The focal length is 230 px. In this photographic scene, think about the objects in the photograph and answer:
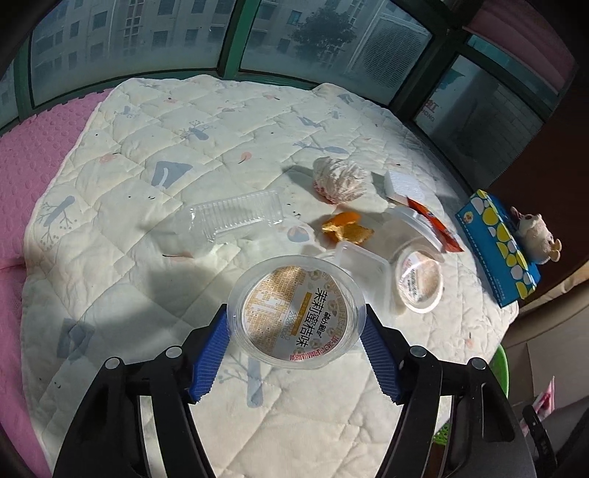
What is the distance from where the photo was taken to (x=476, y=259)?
0.33 metres

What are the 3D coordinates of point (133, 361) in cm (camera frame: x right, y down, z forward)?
(-11.5, 8.0, 11.7)

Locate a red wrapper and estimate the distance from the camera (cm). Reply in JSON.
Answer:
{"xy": [434, 224], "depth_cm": 20.3}

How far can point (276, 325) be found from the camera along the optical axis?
0.12m

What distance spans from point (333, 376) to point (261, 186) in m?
0.20

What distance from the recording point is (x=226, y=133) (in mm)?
282

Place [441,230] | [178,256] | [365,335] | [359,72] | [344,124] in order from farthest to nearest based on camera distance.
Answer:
1. [359,72]
2. [344,124]
3. [441,230]
4. [178,256]
5. [365,335]

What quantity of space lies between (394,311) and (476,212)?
311mm

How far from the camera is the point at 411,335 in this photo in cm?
20.3

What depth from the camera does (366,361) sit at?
17.5cm

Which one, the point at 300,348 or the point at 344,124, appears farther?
the point at 344,124

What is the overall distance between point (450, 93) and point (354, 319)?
1113 mm

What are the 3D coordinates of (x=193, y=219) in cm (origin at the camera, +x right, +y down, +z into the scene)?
(-6.8, -2.1, 14.1)

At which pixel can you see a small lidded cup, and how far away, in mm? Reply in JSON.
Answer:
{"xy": [420, 281], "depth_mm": 207}

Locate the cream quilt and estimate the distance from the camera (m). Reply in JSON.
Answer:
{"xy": [184, 128], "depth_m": 0.262}

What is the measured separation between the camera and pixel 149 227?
0.17 meters

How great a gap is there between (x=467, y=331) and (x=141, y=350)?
0.37 metres

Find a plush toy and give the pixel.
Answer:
(536, 235)

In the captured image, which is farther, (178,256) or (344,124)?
(344,124)

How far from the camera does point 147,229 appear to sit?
0.17 m

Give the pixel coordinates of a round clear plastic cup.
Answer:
(295,312)

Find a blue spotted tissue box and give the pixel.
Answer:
(497, 246)

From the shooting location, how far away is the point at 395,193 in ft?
0.97
